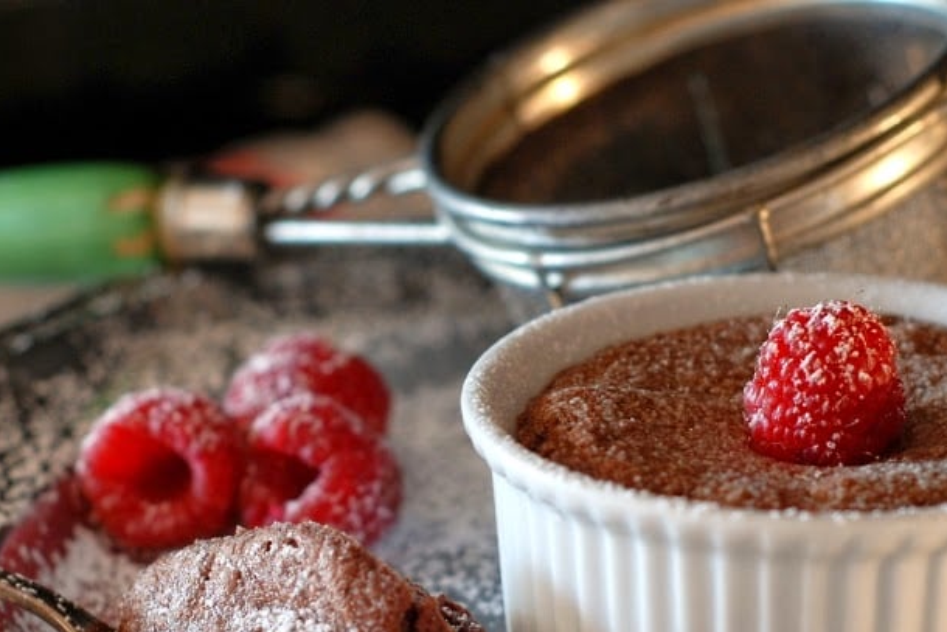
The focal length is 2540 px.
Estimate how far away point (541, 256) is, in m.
0.383
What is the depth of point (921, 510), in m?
0.300
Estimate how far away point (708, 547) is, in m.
0.303
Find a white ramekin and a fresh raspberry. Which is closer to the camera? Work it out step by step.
White ramekin: at (804, 584), depth ≈ 30.2 cm
Fresh raspberry: at (162, 468), depth ≈ 38.8 cm
Compare the depths: 30.2 < 38.8
Answer: white ramekin
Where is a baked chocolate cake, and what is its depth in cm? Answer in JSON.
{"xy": [718, 458], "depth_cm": 32.0}
